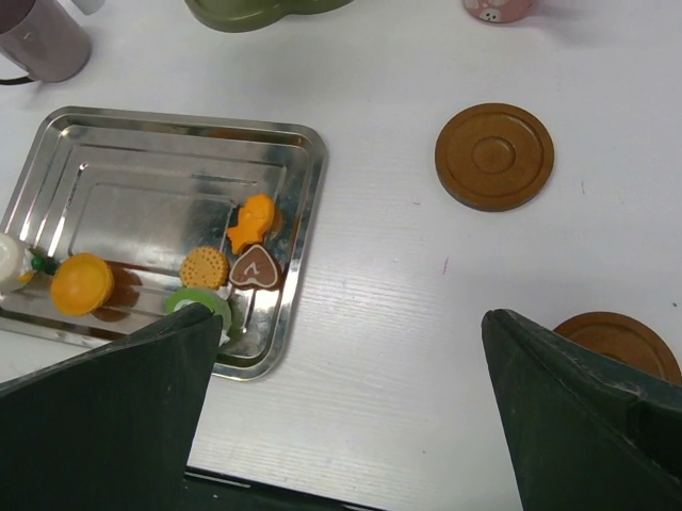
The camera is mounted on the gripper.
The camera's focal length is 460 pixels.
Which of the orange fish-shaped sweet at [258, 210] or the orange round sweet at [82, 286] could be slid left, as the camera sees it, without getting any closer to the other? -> the orange round sweet
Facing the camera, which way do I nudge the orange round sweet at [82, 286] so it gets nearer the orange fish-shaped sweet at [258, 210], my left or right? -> left
